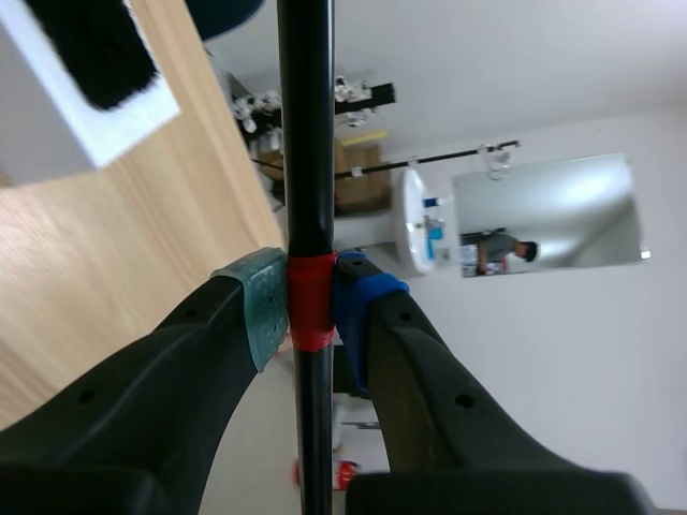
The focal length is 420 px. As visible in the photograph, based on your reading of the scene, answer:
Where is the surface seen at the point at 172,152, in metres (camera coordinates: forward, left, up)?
(0.464, 0.198, 0.114)

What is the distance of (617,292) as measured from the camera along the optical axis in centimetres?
235.1

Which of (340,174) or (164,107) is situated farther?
(340,174)

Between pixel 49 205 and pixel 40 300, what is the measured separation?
74 mm

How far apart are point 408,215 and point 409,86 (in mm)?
659

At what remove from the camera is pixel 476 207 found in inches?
106.08

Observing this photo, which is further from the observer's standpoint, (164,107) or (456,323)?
(456,323)

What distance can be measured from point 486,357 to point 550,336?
1.270 ft

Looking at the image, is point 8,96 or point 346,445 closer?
point 8,96

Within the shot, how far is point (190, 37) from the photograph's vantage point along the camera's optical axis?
51.0 centimetres

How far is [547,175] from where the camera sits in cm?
254.3

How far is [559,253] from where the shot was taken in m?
2.486

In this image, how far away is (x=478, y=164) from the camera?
8.882 ft

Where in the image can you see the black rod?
(306, 129)

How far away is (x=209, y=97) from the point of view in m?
0.544

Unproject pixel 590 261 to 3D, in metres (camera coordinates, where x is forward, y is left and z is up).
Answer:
(2.419, -1.399, -0.035)

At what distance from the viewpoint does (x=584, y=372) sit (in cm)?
237.0

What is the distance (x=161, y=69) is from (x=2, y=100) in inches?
8.95
